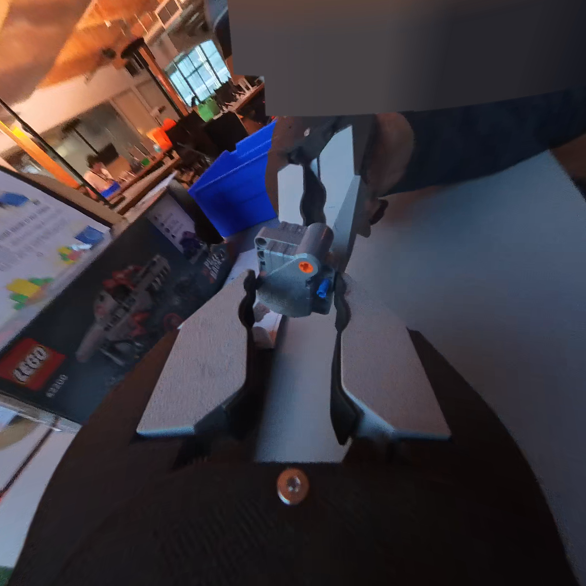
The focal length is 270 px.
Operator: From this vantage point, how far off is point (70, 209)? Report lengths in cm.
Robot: About 40.6 cm
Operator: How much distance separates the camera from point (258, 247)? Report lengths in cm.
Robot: About 12.4 cm
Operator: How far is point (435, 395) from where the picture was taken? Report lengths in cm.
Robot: About 7.0 cm
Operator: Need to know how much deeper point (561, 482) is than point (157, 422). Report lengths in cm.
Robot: About 5.2 cm
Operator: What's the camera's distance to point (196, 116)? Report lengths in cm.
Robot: About 344.7 cm
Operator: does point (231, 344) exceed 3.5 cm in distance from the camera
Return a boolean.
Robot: True
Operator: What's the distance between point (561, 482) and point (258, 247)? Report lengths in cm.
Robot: About 17.1 cm
